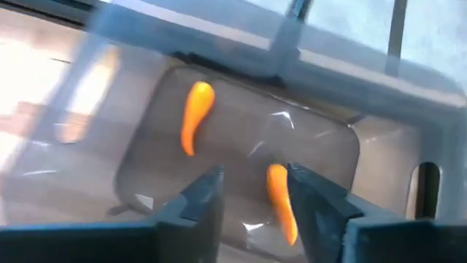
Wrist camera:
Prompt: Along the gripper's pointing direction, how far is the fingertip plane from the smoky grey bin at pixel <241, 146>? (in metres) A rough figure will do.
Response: About 0.07 metres.

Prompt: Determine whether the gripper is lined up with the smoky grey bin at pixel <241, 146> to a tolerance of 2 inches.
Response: Yes.

